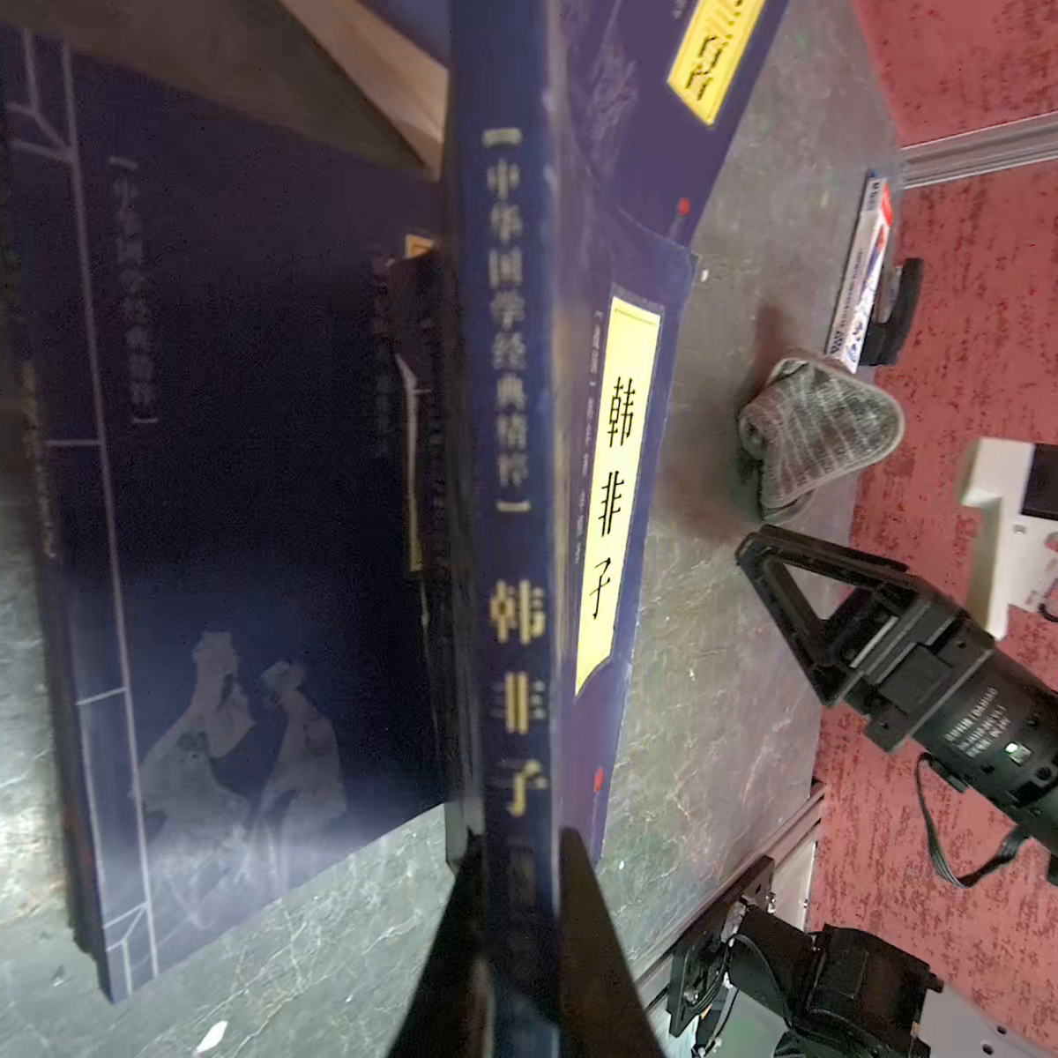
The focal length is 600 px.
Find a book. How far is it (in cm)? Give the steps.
Pixel: (203, 244)
Opposite edges: (208, 102), (293, 887)
Size in the image = √((293 − 208)² + (887 − 102)²) = 790 px
Actual size ≈ 17.8 cm
Distance from the camera = focal length × actual size / size in the image = 600 × 17.8 / 790 = 13.5 cm
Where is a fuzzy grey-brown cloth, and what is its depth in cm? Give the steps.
Pixel: (820, 424)
Opposite edges: (777, 372), (841, 476)
Size in the image = √((841 − 777)² + (476 − 372)²) = 122 px
Actual size ≈ 8.4 cm
Distance from the camera = focal length × actual size / size in the image = 600 × 8.4 / 122 = 41.3 cm
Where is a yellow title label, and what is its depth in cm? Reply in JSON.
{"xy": [631, 328], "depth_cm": 14.6}
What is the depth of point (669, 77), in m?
0.28
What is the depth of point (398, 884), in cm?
23.5
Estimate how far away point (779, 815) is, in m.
0.63
